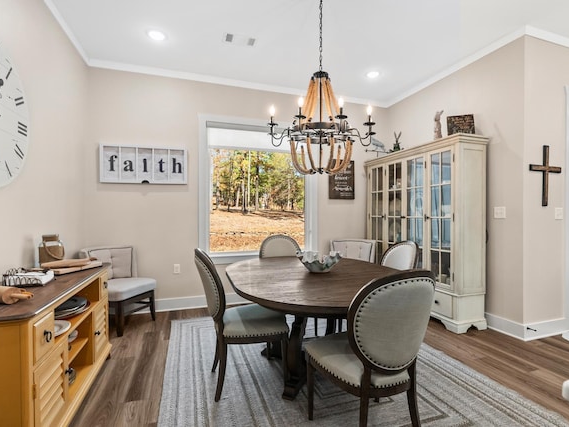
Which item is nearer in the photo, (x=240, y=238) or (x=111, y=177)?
(x=111, y=177)

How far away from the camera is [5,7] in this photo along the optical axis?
196 cm

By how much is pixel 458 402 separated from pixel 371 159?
3.26 m

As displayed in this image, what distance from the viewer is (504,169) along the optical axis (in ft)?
9.87

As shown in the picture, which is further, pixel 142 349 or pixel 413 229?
pixel 413 229

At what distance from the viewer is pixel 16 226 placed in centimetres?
211

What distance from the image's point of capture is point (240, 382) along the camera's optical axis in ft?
7.19

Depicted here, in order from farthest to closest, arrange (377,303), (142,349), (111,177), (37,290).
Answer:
1. (111,177)
2. (142,349)
3. (37,290)
4. (377,303)

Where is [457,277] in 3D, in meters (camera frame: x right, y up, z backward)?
(1.70, -0.63, -3.04)

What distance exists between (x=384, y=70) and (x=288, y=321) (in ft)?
10.0

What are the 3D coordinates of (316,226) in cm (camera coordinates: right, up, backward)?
(45, -18, -433)

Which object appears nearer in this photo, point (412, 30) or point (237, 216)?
point (412, 30)

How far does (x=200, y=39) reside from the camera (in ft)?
10.0

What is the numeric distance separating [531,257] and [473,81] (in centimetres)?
191

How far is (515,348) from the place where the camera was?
2.66 m

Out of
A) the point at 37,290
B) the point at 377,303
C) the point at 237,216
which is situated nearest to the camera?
the point at 377,303

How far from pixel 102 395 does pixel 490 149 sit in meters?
3.90

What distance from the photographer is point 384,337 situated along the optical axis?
1.42 m

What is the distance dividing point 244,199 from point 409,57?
257 cm

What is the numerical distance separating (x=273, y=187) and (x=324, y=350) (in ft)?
9.52

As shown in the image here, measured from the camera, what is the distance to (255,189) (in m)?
4.29

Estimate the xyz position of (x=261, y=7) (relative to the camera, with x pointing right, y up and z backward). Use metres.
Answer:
(-0.19, 1.68, -2.58)

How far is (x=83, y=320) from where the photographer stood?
2.12 meters
